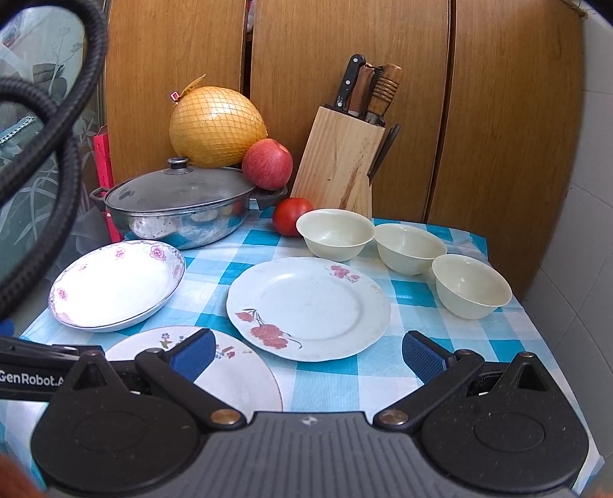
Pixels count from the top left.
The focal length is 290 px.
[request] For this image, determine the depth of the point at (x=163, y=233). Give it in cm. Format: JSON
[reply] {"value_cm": 35.2}
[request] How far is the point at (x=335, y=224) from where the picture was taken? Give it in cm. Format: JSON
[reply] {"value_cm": 45.2}
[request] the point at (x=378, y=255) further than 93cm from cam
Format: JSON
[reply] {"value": false}
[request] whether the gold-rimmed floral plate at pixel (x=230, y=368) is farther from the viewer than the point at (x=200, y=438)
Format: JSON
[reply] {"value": true}
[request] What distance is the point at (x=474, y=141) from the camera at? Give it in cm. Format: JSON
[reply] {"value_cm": 45.9}
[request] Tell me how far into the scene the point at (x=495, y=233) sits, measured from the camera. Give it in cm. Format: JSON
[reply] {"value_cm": 55.4}
